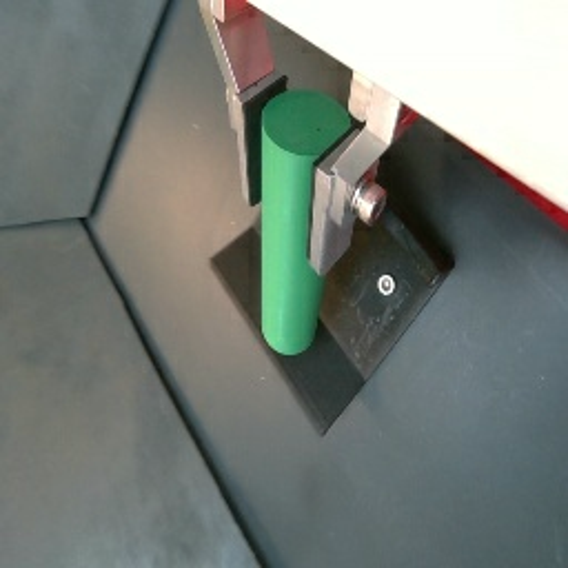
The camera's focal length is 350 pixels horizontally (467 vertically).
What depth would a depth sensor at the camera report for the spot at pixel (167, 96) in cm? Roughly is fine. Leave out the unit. 31
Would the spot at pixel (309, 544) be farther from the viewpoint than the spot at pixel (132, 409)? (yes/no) No
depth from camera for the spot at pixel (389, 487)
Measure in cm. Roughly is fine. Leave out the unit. 23
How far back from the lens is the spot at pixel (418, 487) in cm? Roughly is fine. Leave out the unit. 22
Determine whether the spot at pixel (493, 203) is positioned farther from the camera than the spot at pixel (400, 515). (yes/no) No
